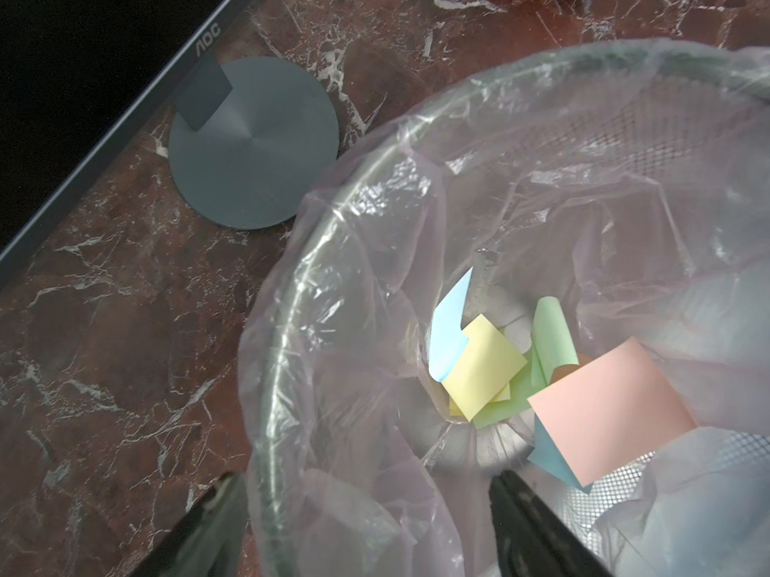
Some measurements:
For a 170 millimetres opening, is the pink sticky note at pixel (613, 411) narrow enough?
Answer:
Yep
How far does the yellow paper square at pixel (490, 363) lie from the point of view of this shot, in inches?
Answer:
About 11.3 inches
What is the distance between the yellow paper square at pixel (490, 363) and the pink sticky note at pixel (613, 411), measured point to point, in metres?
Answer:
About 0.092 metres
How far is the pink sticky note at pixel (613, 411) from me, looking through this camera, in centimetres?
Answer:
About 20.8 centimetres
